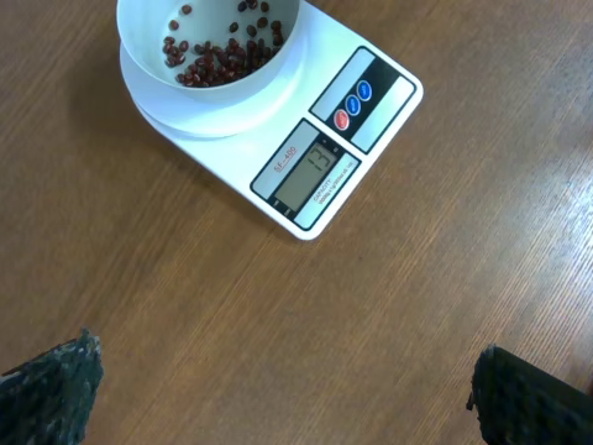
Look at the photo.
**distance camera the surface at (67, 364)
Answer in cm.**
I'd say 8.1 cm.

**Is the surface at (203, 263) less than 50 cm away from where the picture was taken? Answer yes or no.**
yes

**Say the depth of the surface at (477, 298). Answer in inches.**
Somewhere near 11.6 in.

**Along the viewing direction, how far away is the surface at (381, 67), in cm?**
30.9 cm.

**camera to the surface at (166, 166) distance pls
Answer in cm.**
32.8 cm.

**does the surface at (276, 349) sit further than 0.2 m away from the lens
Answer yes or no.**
yes

